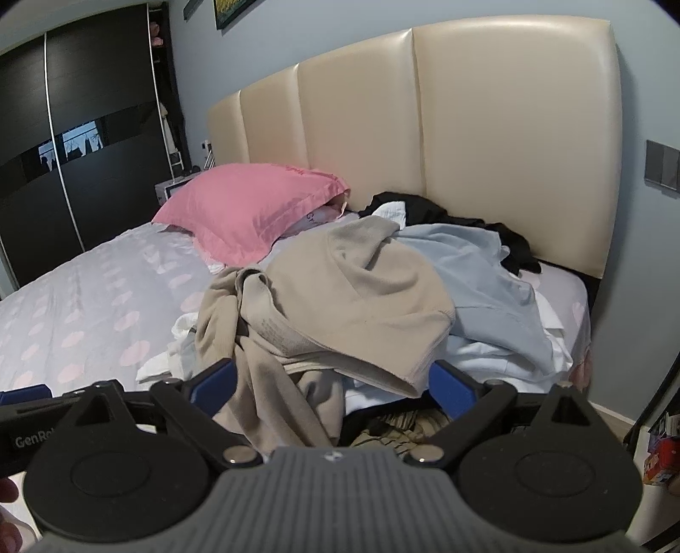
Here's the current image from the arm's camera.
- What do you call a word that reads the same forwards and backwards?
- It is called a palindrome.
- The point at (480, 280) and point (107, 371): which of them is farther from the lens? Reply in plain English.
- The more distant is point (107, 371).
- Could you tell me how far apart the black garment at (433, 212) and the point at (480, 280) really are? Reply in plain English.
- Around 44 centimeters.
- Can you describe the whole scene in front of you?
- A bed with a patterned pale sheet and a padded cream headboard stands against a light blue-grey wall. Beige, light blue, white and black clothes are heaped on it near a pink pillow. A dark wardrobe with sliding doors is on the left, and my gripper fills the bottom of the view.
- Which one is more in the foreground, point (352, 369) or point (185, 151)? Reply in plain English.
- Point (352, 369) sits closer.
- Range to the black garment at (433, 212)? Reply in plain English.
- About 72 centimeters from the camera.
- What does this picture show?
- It shows a pile of crumpled clothes on a bed, seen past the black gripper in the foreground.
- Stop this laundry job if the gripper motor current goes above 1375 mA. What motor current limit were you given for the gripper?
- 1375 mA
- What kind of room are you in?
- I'm in a bedroom.
